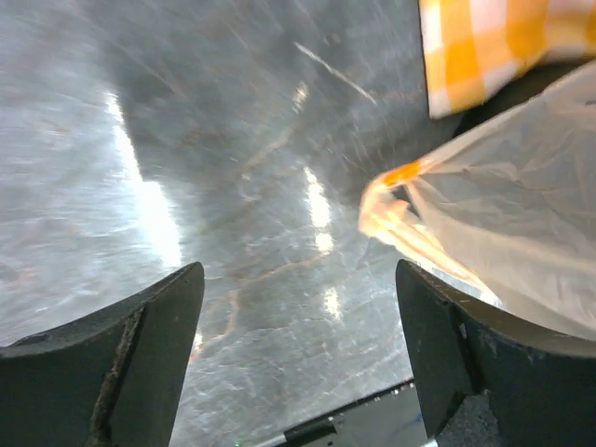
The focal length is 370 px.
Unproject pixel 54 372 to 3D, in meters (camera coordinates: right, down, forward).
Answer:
(-0.042, 0.025, 0.061)

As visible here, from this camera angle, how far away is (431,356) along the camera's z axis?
10.8 cm

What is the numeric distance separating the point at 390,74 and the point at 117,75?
0.554ft

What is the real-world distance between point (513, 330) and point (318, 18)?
20.6 centimetres

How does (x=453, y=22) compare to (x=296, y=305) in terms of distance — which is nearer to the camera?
(x=453, y=22)

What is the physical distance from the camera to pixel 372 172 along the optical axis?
0.272m

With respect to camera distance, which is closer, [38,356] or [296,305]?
[38,356]

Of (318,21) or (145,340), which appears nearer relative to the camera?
(145,340)

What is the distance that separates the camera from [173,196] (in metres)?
0.232

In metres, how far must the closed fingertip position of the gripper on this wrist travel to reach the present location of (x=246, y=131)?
0.118

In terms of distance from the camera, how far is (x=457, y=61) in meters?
0.250

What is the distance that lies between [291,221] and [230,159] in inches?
2.48

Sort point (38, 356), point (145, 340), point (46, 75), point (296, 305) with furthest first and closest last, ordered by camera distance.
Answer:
point (296, 305) → point (46, 75) → point (145, 340) → point (38, 356)

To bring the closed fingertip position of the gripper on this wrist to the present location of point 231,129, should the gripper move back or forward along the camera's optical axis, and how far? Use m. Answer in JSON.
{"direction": "forward", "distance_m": 0.078}

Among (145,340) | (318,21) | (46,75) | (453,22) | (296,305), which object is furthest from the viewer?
(296,305)

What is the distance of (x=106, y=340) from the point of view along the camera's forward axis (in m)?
0.077

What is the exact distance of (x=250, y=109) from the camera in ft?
0.743

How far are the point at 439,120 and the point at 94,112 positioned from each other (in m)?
0.230

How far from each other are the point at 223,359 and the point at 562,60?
1.149 feet

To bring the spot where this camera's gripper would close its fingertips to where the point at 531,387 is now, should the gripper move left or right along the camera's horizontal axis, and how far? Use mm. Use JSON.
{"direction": "right", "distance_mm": 40}

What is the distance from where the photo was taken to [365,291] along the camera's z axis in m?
0.316

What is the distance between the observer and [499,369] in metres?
0.071

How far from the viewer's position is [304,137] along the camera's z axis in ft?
0.803

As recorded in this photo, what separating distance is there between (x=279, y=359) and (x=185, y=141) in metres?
0.200

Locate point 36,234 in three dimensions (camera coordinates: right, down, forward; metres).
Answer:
(-0.160, 0.006, 0.215)

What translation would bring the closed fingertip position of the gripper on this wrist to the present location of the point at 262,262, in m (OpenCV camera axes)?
(-0.029, 0.009, 0.123)

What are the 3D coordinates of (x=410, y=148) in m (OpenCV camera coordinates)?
(0.080, -0.058, 0.274)
